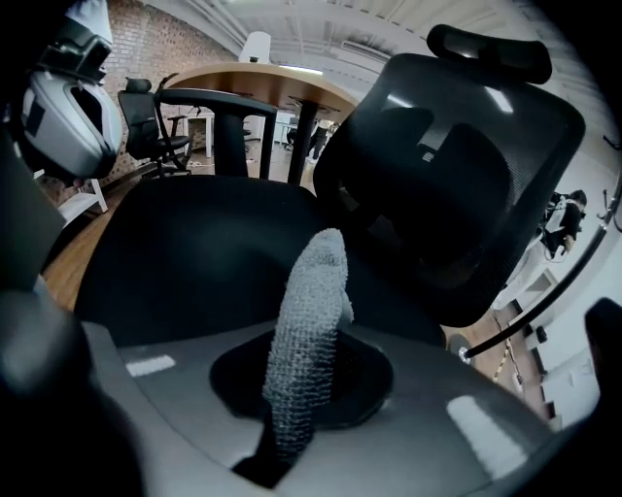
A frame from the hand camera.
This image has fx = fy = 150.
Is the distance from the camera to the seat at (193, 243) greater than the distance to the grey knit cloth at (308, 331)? yes
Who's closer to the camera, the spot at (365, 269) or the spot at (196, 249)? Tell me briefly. The closer one is the spot at (196, 249).
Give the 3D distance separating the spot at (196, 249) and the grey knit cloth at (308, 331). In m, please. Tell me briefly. 0.155 meters
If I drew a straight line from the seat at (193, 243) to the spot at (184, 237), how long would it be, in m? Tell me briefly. 0.018 meters or so.
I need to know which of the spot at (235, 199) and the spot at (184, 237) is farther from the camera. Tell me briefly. I think the spot at (235, 199).
